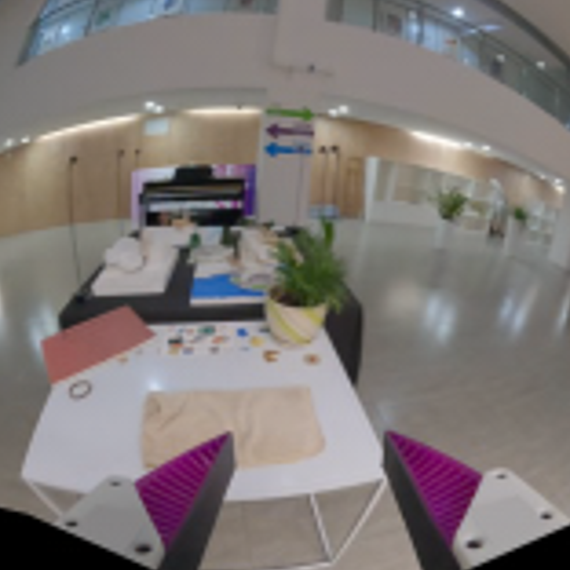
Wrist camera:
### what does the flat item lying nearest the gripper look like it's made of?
Fabric, probably cloth

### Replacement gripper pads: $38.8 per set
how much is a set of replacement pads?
$38.8

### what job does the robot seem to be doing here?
It may be about to handle or fold the cloth on the table, though nothing is gripped yet.

### So how far away from us is point (137, 129) in this picture?
About 485 centimeters from the camera.

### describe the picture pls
A two-jaw gripper with purple ribbed pads faces a white table holding a beige cloth, a reddish flat item, small objects and a potted plant, in a large bright hall.

### Which is farther away in this picture, the shiny atrium floor at pixel (487, 348) or point (443, 283)?
point (443, 283)

